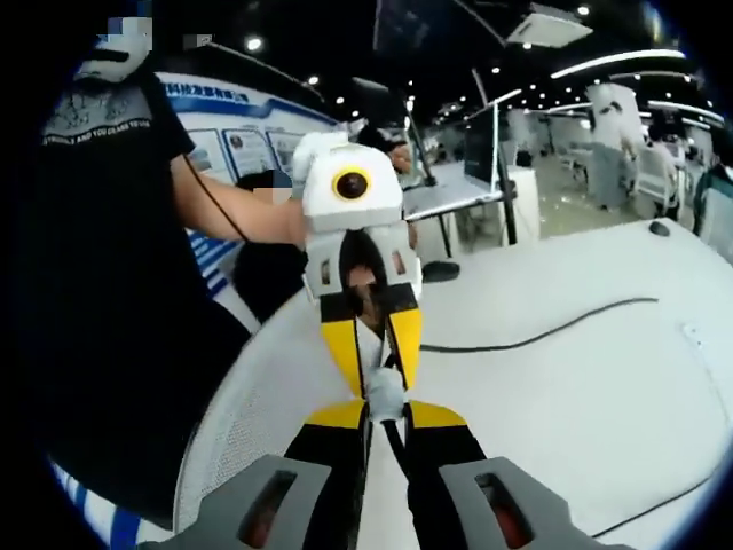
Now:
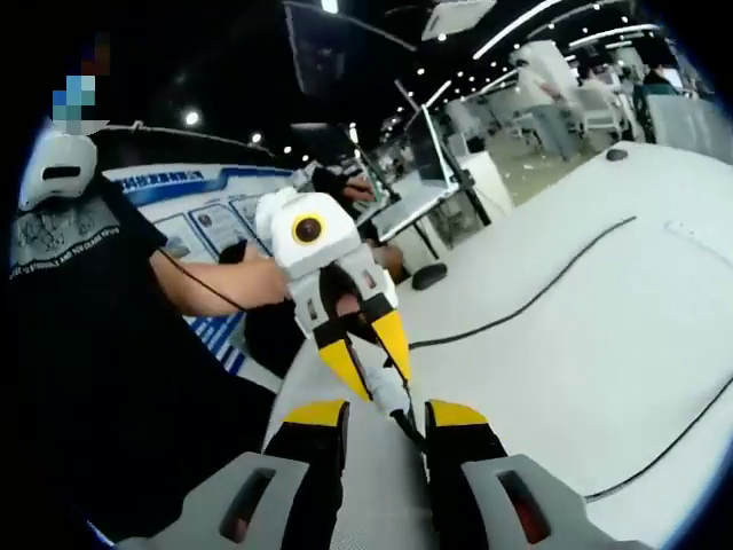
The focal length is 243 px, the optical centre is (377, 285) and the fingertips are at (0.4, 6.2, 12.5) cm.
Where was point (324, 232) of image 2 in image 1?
[368, 193]
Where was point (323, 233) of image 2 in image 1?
[367, 194]
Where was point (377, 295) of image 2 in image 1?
[404, 284]
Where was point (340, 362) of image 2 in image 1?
[342, 345]
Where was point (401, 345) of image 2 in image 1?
[412, 347]
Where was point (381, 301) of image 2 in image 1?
[406, 293]
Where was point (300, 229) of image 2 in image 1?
[343, 182]
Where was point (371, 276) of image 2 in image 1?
[402, 260]
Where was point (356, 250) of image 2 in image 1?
[393, 225]
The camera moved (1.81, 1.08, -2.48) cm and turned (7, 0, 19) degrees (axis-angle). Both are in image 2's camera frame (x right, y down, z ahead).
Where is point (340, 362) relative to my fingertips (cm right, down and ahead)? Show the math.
In image 1: (342, 345)
Lens distortion: small
Without the rotation = (342, 345) rotated by (-7, 0, -19) degrees = (368, 386)
Shift in x = 368 - 340 = 28 px
Pixels from centre = 368 - 377 = -9 px
Depth = (focal length * move right - pixels from centre * move ahead) / shift = (243 * 1.81 - (-9) * (-2.48)) / 28 = (439.83 - 22.32) / 28 = 417.51 / 28 = 14.9 cm
Right of the camera ≈ -2.3 cm
Down from the camera ≈ 5.0 cm
From the fingertips = (right, down, depth) - fingertips = (-2.3, 5.0, 14.9) - (0.4, 6.2, 12.5) = (-2.7, -1.2, 2.4) cm
Would the fingertips close on that exact spot? no
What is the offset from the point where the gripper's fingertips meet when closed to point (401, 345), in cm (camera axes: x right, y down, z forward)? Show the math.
In image 1: (412, 347)
Lens distortion: small
Without the rotation = (412, 347) rotated by (-7, 0, -19) degrees = (437, 364)
Shift in x = 437 - 401 = 36 px
Pixels from centre = 437 - 377 = 60 px
Depth = (focal length * move right - pixels from centre * move ahead) / shift = (243 * 1.81 - 60 * (-2.48)) / 36 = (439.83 - (-148.8)) / 36 = 588.63 / 36 = 16.4 cm
Right of the camera ≈ 1.7 cm
Down from the camera ≈ 4.2 cm
From the fingertips = (right, down, depth) - fingertips = (1.7, 4.2, 16.4) - (0.4, 6.2, 12.5) = (1.3, -2.0, 3.9) cm
Would the fingertips close on that exact spot? no
